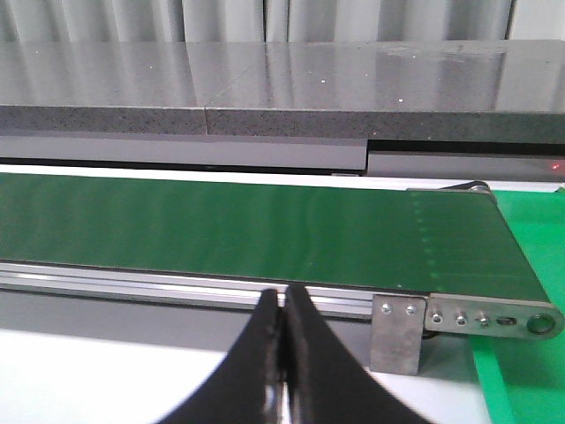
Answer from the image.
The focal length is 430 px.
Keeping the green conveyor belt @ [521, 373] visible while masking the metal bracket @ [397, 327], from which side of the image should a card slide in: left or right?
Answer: left
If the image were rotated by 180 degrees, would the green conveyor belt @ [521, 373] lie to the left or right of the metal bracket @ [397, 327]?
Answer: left
